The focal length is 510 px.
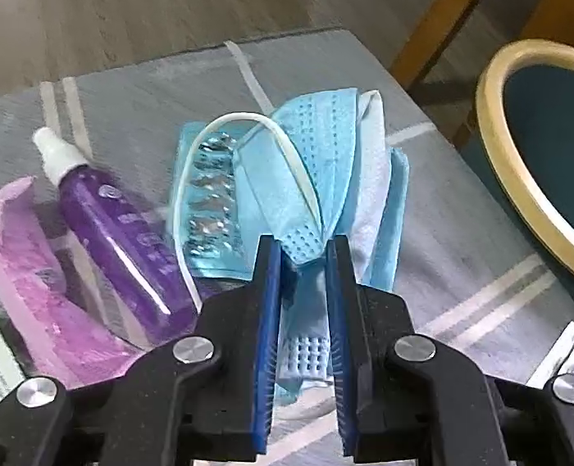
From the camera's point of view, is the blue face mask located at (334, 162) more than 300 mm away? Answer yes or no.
no

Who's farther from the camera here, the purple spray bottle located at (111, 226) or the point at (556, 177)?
the point at (556, 177)

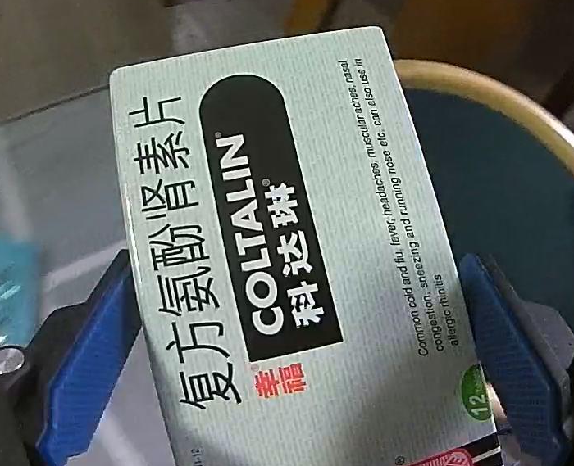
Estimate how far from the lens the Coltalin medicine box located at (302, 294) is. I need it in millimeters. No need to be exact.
104 mm

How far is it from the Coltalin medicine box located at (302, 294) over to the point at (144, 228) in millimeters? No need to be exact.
36 mm

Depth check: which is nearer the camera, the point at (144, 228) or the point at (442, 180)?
the point at (144, 228)

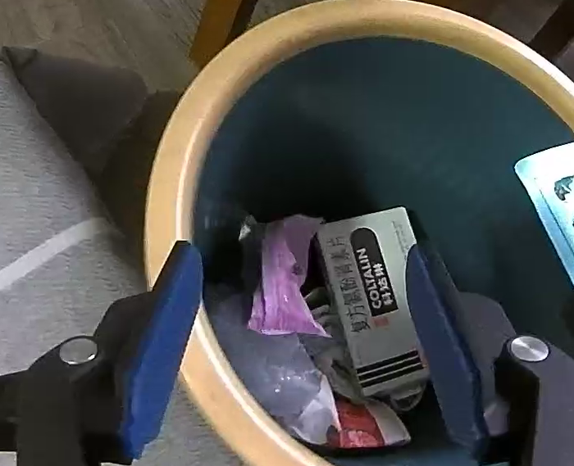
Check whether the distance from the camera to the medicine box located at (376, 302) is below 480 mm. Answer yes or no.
yes

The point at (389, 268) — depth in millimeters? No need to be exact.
362 mm

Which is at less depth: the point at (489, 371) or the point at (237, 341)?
the point at (489, 371)

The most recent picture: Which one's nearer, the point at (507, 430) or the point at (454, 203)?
the point at (507, 430)

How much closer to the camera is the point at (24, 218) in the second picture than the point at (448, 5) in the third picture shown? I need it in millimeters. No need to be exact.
57 mm

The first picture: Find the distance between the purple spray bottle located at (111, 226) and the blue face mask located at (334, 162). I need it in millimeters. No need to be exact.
126 mm

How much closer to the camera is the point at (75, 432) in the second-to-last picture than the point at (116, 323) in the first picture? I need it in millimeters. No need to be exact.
147 mm

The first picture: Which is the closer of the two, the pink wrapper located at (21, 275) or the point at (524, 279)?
the pink wrapper located at (21, 275)

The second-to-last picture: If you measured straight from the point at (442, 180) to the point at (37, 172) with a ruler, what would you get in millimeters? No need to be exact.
324 mm

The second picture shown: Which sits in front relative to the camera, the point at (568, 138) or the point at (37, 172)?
the point at (37, 172)

